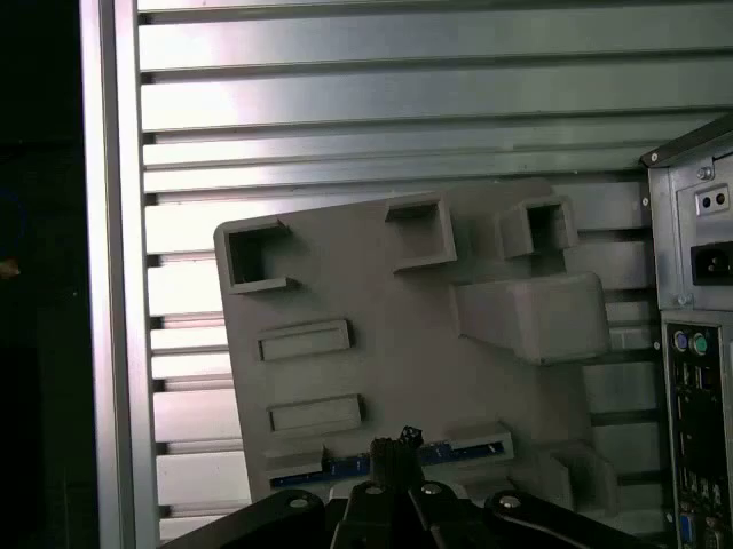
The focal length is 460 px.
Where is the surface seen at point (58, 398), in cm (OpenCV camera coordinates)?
(-76.4, 29.4, 112.1)

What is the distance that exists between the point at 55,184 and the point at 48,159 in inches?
2.64

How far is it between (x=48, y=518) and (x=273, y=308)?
4.094 ft

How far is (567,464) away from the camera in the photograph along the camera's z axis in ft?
0.907

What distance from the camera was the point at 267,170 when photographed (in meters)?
0.295

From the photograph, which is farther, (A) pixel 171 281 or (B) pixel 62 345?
(B) pixel 62 345

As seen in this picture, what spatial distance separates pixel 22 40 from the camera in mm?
1145

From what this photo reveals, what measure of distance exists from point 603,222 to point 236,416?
0.903ft

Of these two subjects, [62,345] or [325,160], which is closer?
[325,160]

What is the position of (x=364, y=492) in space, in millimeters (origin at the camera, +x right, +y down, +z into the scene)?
(0, 55, 117)

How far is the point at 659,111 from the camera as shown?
0.300 metres

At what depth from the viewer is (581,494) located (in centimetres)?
27.5

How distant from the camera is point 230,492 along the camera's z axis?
0.943ft

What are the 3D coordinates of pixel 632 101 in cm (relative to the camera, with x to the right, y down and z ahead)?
(17.9, -12.0, 29.9)

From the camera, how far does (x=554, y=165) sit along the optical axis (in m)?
0.299

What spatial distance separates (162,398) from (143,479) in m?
0.053

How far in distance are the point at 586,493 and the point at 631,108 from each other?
9.84 inches

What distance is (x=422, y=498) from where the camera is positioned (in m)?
0.115

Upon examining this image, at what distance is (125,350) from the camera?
292 millimetres

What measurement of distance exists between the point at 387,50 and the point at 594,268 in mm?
202

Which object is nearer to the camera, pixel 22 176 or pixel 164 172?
pixel 164 172
